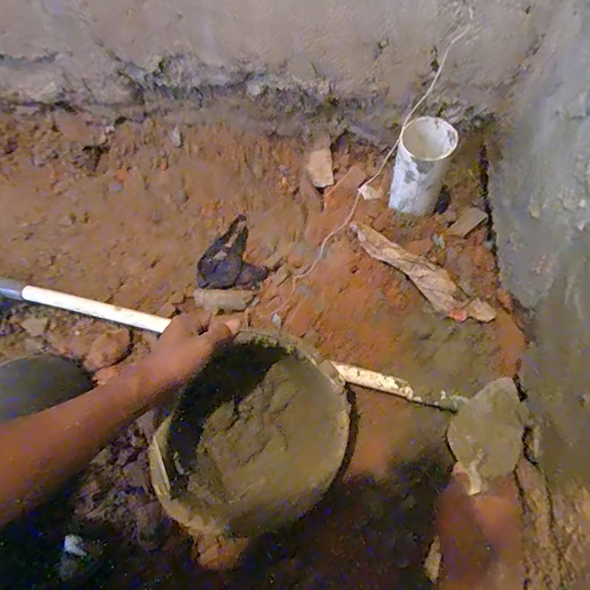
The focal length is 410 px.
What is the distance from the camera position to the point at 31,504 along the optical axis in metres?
0.654

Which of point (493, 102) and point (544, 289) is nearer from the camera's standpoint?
point (544, 289)

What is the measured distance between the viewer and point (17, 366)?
2.398 ft

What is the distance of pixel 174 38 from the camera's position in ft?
2.370

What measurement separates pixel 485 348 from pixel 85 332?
2.378 feet

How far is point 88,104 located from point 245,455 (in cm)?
77.6

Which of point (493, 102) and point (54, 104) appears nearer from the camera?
point (493, 102)

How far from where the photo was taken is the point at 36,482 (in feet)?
2.198

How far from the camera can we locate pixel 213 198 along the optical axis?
0.901 m

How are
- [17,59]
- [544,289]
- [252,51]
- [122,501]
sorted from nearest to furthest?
[544,289] < [122,501] < [252,51] < [17,59]

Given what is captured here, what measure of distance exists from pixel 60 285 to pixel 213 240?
1.028 feet

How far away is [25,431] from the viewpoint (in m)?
0.700

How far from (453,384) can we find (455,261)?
22.6cm

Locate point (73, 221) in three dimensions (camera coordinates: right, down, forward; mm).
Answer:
(-467, -156, 869)

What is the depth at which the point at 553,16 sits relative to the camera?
61.1 cm

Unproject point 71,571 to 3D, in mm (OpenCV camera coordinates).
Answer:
(-342, 422, 635)

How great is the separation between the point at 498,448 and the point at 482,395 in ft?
0.239

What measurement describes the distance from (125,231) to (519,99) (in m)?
0.795

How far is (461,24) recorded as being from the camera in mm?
646

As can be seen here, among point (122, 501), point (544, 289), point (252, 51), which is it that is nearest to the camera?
point (544, 289)

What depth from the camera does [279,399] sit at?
654 mm

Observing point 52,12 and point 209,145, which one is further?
point 209,145

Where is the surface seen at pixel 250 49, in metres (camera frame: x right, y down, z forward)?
(-0.080, -0.443, 0.739)
